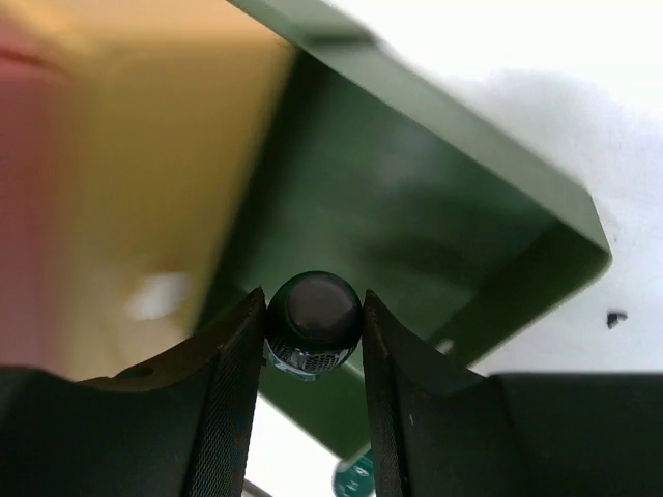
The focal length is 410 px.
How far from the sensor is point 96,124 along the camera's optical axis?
0.09 metres

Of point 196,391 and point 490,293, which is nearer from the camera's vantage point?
point 196,391

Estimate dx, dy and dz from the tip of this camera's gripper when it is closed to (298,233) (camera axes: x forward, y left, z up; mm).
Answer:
(103, 14, 30)

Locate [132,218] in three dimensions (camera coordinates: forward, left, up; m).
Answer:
(0.116, 0.057, 0.010)

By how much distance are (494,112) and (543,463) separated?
0.569ft

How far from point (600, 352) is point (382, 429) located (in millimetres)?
170

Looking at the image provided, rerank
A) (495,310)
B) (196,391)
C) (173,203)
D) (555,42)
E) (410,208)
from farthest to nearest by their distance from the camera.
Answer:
(410,208)
(495,310)
(555,42)
(173,203)
(196,391)

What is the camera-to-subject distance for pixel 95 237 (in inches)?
4.27

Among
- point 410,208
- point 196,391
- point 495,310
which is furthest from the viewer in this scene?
point 410,208

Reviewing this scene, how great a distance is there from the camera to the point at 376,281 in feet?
0.79

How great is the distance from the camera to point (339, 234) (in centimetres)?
24.0

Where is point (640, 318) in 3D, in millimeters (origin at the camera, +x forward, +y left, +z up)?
(183, -141, -29)

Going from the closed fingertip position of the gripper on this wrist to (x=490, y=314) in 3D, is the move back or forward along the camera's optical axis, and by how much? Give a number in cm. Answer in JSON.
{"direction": "forward", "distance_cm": 4.2}

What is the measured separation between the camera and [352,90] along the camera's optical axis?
0.20m

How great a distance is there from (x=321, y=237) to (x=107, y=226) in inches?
5.80

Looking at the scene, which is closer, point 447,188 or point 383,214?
point 447,188

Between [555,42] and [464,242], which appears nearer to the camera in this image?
[555,42]

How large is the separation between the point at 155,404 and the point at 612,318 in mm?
207

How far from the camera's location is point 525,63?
16.2 cm

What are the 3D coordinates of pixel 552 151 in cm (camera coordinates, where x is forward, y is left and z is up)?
(17.0, -9.4, 4.4)

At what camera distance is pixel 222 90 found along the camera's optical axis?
0.366 ft

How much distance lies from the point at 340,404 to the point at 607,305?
0.518 feet

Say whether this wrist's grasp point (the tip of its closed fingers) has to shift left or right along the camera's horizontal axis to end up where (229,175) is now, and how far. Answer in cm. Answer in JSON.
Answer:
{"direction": "left", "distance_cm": 3.0}

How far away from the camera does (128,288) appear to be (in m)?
0.14

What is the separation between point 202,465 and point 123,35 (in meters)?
0.09

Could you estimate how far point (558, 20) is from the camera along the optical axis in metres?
0.15

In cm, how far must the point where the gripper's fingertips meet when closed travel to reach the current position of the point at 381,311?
3.4
